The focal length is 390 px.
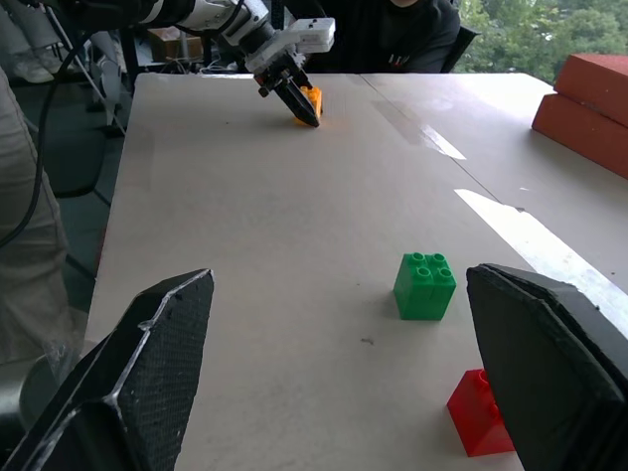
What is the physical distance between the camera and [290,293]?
0.958ft

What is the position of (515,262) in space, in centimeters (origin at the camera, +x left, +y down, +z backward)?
(-17.6, 2.4, -34.2)

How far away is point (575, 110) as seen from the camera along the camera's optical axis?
0.555 m

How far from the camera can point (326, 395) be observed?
0.753ft

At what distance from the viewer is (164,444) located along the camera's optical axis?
6.9 cm

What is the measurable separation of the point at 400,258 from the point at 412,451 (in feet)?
0.525

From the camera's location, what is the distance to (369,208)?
392 mm

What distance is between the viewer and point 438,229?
14.71 inches

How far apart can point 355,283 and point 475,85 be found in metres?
0.651

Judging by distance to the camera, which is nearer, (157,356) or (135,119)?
(157,356)

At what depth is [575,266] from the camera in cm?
34.4

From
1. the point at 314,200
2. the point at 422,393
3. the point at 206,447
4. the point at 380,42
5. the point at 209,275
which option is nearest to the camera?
the point at 209,275

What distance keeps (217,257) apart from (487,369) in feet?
0.841

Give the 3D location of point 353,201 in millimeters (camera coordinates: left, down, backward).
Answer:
(-39, -35, -399)

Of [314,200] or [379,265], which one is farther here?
[314,200]

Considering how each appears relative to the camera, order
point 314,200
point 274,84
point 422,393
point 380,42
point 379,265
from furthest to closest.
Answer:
point 380,42
point 274,84
point 314,200
point 379,265
point 422,393

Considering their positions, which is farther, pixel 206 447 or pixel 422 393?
pixel 422 393

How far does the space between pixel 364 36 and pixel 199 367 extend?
992 mm

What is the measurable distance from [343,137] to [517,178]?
0.220 m

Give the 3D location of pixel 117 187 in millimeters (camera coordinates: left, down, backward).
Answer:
(195, -48, -385)

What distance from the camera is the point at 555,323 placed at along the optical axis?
0.223 feet

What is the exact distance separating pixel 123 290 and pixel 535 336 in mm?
276

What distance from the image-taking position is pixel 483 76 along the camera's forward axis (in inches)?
33.77
